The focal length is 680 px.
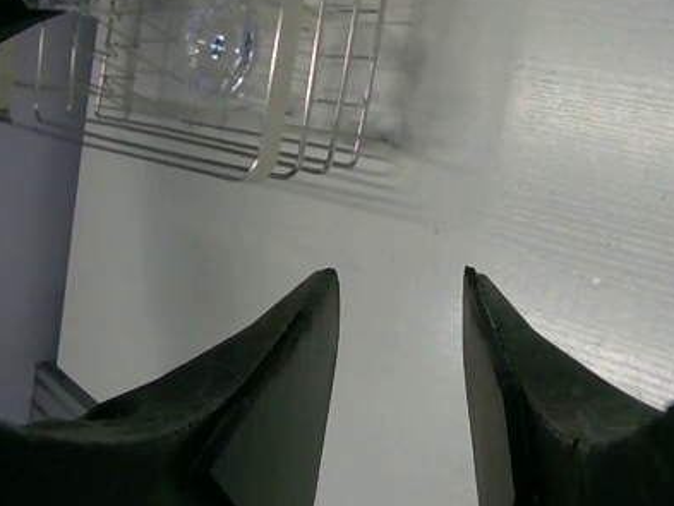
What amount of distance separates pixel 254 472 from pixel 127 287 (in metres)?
0.64

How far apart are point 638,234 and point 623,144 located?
0.05 meters

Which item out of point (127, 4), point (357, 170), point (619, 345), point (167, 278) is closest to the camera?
point (619, 345)

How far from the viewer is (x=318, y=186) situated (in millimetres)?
492

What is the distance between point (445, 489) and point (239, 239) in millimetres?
258

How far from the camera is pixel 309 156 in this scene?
49.6 centimetres

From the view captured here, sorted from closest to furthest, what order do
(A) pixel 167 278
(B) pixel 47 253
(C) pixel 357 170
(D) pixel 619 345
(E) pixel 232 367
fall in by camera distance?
(E) pixel 232 367, (D) pixel 619 345, (C) pixel 357 170, (A) pixel 167 278, (B) pixel 47 253

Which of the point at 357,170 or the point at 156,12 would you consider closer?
the point at 357,170

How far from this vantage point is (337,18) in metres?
0.47

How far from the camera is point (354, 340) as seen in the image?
1.541 ft

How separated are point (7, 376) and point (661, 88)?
780 millimetres

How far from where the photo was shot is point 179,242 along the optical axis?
628mm

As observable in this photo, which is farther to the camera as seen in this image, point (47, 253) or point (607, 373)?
point (47, 253)

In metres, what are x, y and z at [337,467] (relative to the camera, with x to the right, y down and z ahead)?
(0.001, 0.149, 0.484)

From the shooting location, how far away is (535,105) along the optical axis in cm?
36.0

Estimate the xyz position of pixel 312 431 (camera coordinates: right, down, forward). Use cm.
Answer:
(-0.4, 3.2, 12.7)

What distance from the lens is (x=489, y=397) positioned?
93 millimetres

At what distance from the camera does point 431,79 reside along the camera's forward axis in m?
0.41

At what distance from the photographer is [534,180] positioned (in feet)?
1.19

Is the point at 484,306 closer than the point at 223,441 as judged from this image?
No

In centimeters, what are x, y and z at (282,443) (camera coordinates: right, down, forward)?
(-0.8, 2.8, 10.2)

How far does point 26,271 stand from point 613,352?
0.68m

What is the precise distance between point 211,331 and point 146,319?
0.353ft
